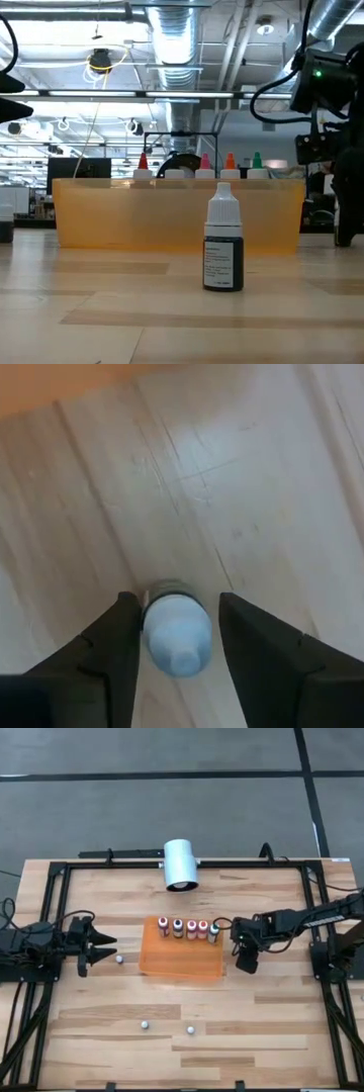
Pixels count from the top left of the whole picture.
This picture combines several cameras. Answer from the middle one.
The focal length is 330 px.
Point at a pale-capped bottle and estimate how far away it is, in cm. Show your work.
Position in the image: (174, 632)
Edge pixels: (142, 628), (211, 628)
Size in pixels = 211 - 142 = 69 px
Real size ~ 1.9 cm
Distance from the camera = focal length * real size / size in pixels = 330 * 1.9 / 69 = 9.1 cm
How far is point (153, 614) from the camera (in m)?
0.092
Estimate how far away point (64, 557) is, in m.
0.112
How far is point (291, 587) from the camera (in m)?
0.112
